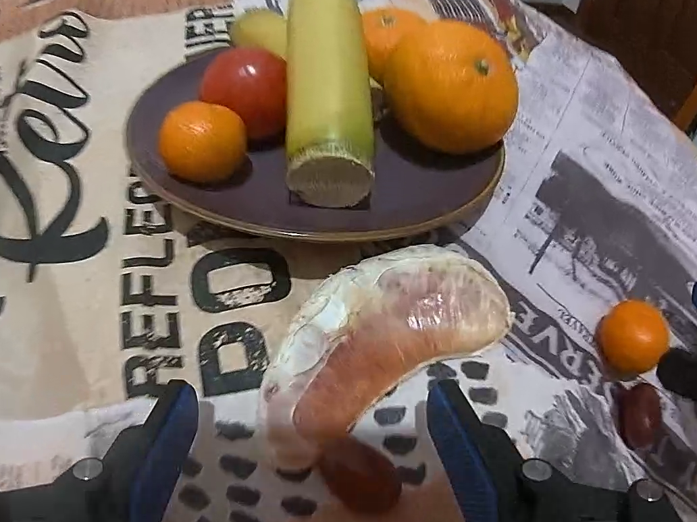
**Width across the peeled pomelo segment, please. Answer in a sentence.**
The width of the peeled pomelo segment is 4.4 cm.

